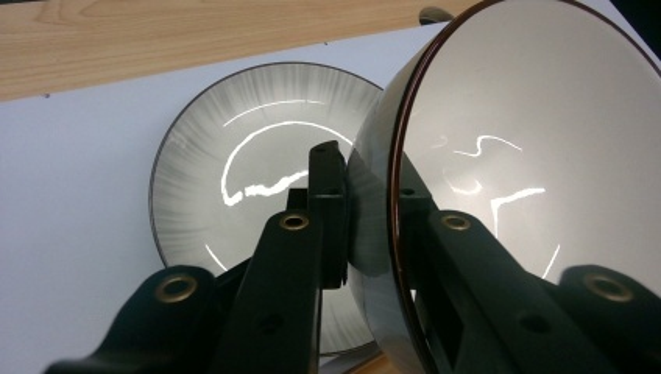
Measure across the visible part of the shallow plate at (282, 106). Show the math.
Actual size ≈ 15.4 cm
Edge pixels: (158, 244), (327, 67)
Size in pixels = √((327 - 158)² + (244 - 67)²) = 245 px
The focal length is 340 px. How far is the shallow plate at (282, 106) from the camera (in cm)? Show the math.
Distance = focal length · actual size / size in pixels = 340 · 15.4 / 245 = 21.4 cm
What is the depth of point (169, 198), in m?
0.187
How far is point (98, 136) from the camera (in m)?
0.213
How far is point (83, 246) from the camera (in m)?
0.189
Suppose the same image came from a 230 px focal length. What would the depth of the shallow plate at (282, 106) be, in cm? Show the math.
Distance = focal length · actual size / size in pixels = 230 · 15.4 / 245 = 14.5 cm
